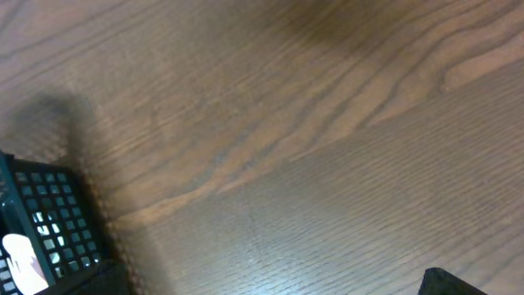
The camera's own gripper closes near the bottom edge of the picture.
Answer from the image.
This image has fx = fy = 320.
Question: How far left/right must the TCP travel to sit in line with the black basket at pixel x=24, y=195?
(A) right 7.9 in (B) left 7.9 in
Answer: (B) left 7.9 in

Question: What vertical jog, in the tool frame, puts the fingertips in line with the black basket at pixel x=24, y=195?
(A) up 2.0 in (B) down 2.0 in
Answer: (B) down 2.0 in

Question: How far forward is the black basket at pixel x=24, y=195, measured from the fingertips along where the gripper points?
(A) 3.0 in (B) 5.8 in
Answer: (B) 5.8 in

